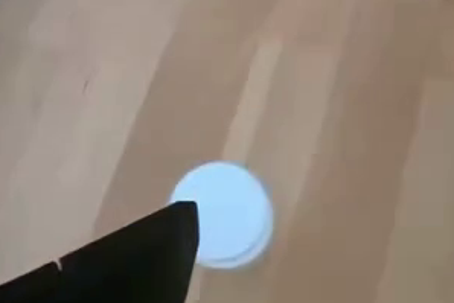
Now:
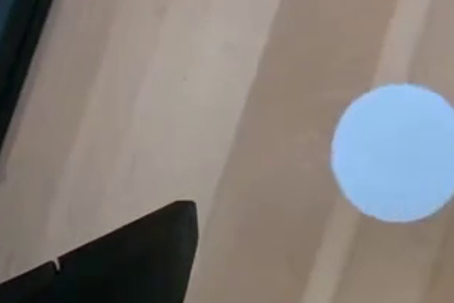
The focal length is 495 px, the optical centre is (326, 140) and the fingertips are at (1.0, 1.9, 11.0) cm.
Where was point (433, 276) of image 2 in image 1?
out of view
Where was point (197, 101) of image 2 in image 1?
[65, 182]
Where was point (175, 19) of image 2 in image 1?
[51, 112]
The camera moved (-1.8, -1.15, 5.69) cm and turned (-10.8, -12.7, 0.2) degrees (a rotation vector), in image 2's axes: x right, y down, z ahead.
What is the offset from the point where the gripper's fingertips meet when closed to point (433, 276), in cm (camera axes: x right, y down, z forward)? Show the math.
Match in image 1: out of view, so can't triangulate
Depth ≈ 19.1 cm
Right of the camera = (x − centre x) × depth ÷ focal length = (433 − 326) × 19.1 ÷ 495 = 4.1 cm
Down from the camera = (y − centre y) × depth ÷ focal length = (276 − 140) × 19.1 ÷ 495 = 5.2 cm
From the fingertips = (right, down, depth) − fingertips = (4.1, 5.2, 19.1) − (1.0, 1.9, 11.0) = (3.1, 3.3, 8.1) cm
Between the fingers? no
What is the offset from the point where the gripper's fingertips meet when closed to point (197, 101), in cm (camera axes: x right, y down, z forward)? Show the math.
Match in image 1: (65, 182)
Lens distortion: small, but the parallax is too slight for a reliable depth
Depth ≈ 20.8 cm
Right of the camera = (x − centre x) × depth ÷ focal length = (197 − 326) × 20.8 ÷ 495 = -5.4 cm
Down from the camera = (y − centre y) × depth ÷ focal length = (101 − 140) × 20.8 ÷ 495 = -1.6 cm
From the fingertips = (right, down, depth) − fingertips = (-5.4, -1.6, 20.8) − (1.0, 1.9, 11.0) = (-6.4, -3.5, 9.8) cm
Between the fingers? no
